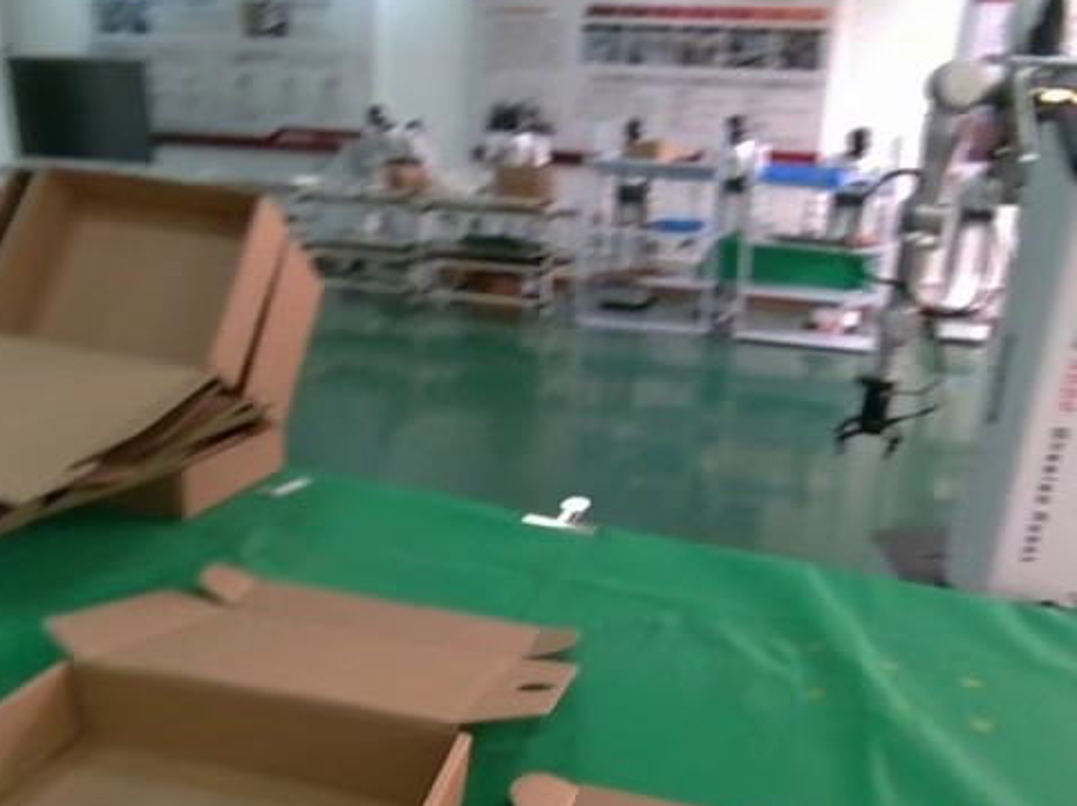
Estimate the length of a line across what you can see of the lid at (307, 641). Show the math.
True span ≈ 32.2 cm
Edges: (100, 609), (569, 682)
Apparent span = √((569 - 100)² + (682 - 609)²) = 475 px
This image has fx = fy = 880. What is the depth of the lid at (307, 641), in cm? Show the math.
Distance from the camera = focal length × true span / apparent span = 880 × 32.2 / 475 = 59.7 cm
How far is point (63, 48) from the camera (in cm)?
625.0
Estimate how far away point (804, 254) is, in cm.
512.3
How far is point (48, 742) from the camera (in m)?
0.494
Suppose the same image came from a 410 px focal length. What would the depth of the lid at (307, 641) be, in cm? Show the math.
Distance from the camera = focal length × true span / apparent span = 410 × 32.2 / 475 = 27.8 cm
